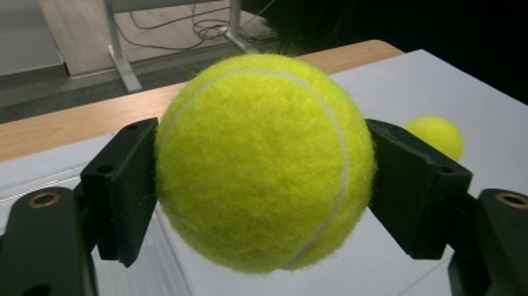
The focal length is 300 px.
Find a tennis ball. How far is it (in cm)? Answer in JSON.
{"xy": [265, 152], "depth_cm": 7.9}
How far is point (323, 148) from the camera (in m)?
0.08
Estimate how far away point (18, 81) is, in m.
1.57
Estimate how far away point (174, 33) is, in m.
2.12
